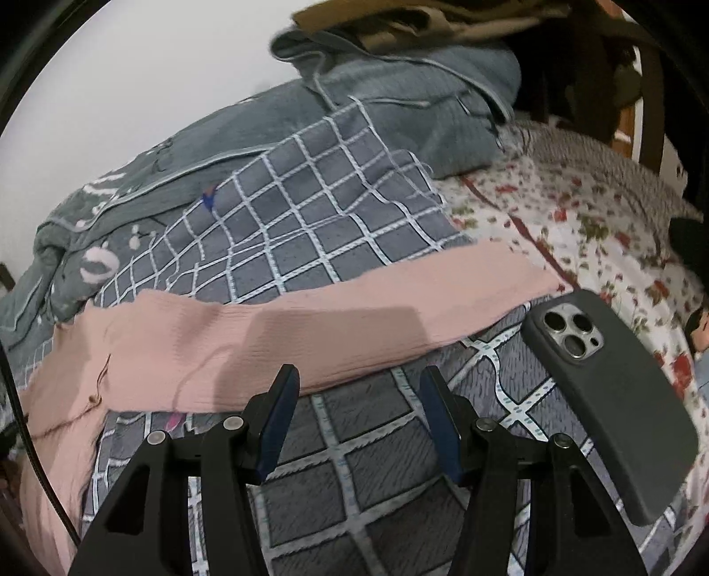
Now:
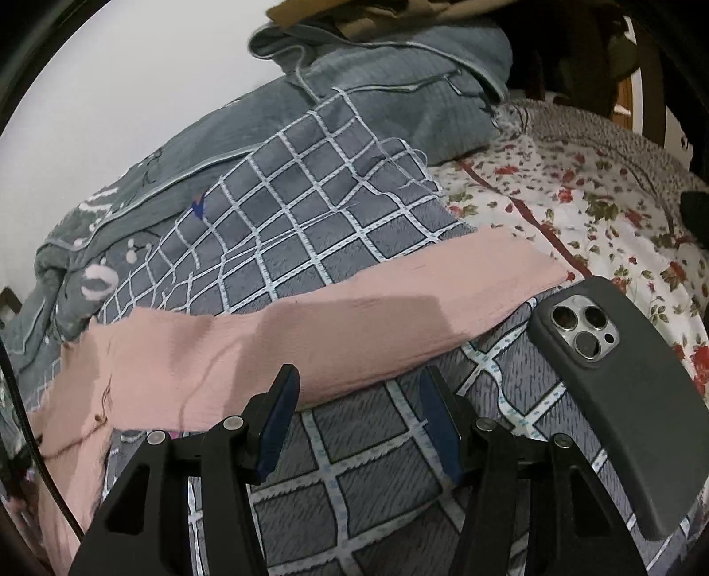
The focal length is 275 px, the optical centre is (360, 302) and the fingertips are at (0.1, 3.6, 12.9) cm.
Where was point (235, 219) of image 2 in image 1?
[245, 214]
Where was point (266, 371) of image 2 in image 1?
[271, 360]
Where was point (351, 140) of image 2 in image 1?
[363, 149]
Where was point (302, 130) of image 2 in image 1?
[317, 134]
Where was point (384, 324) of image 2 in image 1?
[390, 319]
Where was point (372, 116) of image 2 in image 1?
[385, 128]
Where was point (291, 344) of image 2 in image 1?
[297, 335]
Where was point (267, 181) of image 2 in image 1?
[280, 180]
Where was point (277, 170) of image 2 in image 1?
[290, 171]
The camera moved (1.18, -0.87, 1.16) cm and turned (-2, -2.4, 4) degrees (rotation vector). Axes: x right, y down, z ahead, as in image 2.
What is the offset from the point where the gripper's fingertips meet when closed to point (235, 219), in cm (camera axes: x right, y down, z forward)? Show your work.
Same point in image 1: (245, 214)
Lens distortion: too large to triangulate
Depth ≈ 27.4 cm
Right of the camera ≈ -14.0 cm
Down from the camera ≈ -9.2 cm
Offset = (right, down, depth) - fingertips = (-14.0, -9.2, 27.4) - (0.1, 3.6, 12.9) = (-14.1, -12.8, 14.5) cm
Between the fingers? no
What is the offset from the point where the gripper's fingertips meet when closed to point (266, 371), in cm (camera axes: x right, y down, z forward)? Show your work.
Same point in image 1: (271, 360)
Lens distortion: too large to triangulate
Depth ≈ 14.3 cm
Right of the camera ≈ -5.3 cm
Down from the camera ≈ 3.9 cm
Offset = (right, down, depth) - fingertips = (-5.3, 3.9, 14.3) - (0.1, 3.6, 12.9) = (-5.4, 0.3, 1.4) cm
Between the fingers? no
